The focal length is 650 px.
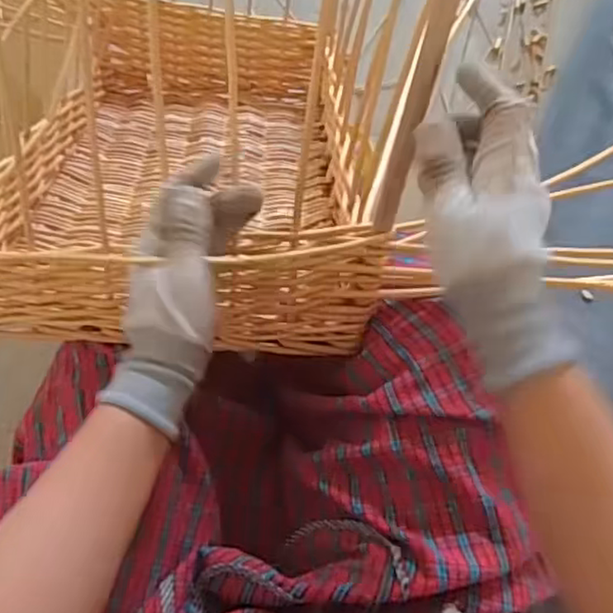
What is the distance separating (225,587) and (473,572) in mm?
179

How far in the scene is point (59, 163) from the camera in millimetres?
706

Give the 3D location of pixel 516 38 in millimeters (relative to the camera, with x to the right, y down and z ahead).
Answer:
(320, -417, 1034)

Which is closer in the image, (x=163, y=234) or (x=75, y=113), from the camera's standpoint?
(x=163, y=234)

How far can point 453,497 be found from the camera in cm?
48.4

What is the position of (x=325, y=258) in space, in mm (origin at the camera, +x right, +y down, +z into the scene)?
(13, -39, 522)

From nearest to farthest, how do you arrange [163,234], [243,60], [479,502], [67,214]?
[163,234]
[479,502]
[67,214]
[243,60]

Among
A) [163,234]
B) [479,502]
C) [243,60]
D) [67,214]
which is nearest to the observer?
[163,234]

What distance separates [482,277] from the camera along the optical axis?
1.226 ft

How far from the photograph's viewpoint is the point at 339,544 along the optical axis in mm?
505

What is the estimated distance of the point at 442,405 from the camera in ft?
1.594

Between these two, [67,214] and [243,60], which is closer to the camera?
[67,214]

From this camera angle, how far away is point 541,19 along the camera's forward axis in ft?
3.424

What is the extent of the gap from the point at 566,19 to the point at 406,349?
78.6cm

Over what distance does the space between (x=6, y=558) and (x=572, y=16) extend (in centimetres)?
107.5

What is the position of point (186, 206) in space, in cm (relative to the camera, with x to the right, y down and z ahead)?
(-8.3, -6.9, 43.5)

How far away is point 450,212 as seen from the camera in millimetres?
377

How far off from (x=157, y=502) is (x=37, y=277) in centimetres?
20.6

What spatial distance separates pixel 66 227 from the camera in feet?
2.181

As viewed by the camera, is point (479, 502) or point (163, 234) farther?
point (479, 502)

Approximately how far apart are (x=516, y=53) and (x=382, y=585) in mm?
860

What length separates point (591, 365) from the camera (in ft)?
3.022

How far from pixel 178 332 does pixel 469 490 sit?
23.7 centimetres
